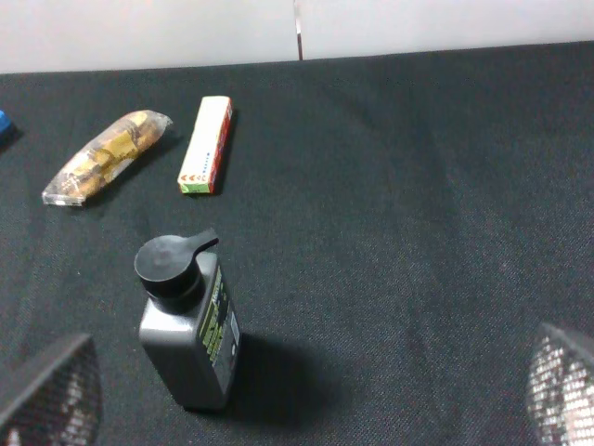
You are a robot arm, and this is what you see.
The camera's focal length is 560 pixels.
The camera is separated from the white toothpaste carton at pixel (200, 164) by 53.2cm.
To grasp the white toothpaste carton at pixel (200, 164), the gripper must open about 3.2cm.
